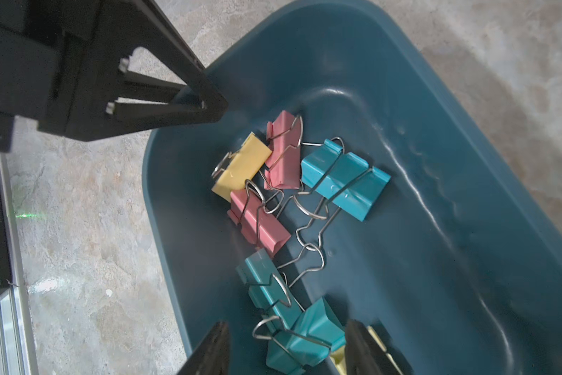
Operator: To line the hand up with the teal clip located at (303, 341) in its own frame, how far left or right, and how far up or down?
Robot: Right: 0.4 in and down: 2.3 in.
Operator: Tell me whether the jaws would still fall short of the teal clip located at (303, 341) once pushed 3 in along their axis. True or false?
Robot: False.
